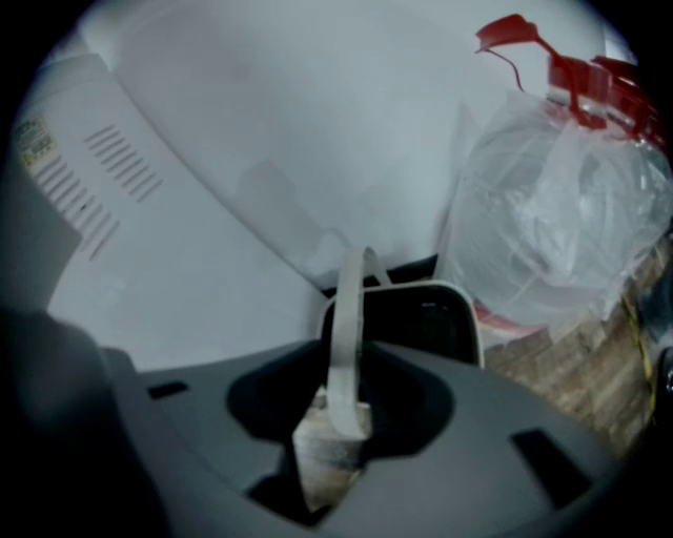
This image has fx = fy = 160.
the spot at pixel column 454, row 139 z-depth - 161 millimetres
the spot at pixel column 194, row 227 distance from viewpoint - 161 millimetres
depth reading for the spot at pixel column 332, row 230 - 295 millimetres
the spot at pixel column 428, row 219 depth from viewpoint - 279 millimetres
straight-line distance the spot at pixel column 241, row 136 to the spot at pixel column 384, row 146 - 189 millimetres
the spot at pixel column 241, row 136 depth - 152 millimetres
